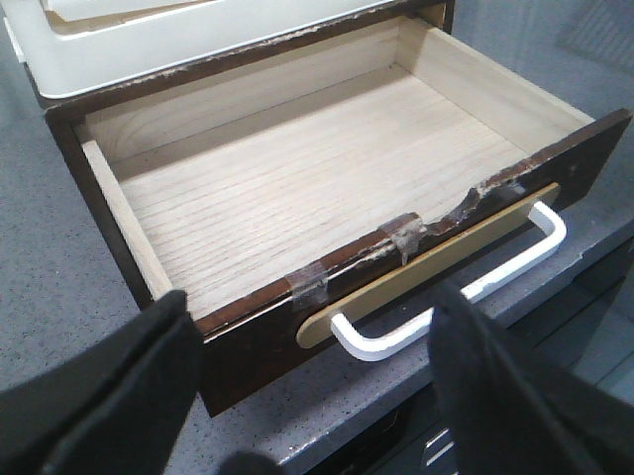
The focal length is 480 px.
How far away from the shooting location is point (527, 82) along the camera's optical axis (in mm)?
384

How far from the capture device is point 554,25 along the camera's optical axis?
32.81 inches

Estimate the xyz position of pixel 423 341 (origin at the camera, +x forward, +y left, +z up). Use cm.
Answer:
(40.6, -8.8, -10.5)

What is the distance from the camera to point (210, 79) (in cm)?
39.4

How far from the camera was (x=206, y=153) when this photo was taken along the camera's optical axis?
403 mm

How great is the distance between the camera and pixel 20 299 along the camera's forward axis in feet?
1.54

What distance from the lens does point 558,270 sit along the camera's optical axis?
0.45 meters

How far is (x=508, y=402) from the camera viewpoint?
81 mm

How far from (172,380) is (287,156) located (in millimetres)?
318

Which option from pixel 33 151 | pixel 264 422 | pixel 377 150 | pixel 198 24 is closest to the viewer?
pixel 198 24

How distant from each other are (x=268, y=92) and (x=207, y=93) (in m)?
0.06

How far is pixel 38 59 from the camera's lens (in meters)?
0.30

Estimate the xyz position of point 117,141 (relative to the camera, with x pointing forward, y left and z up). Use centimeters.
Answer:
(38.5, 15.8, 5.9)

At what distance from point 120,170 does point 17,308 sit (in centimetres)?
19.2

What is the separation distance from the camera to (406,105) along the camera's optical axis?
45.0 centimetres

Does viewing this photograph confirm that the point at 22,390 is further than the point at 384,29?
No

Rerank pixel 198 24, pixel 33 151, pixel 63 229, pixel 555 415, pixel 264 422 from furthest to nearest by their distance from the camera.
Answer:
1. pixel 33 151
2. pixel 63 229
3. pixel 264 422
4. pixel 198 24
5. pixel 555 415

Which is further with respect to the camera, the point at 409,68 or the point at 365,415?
the point at 409,68

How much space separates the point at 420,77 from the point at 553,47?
422 millimetres

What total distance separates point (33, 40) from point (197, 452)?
293mm

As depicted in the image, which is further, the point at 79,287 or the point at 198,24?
the point at 79,287

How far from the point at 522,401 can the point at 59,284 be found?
0.50m

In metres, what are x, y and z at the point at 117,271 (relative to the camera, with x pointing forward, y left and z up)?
(0.488, 0.200, -0.056)
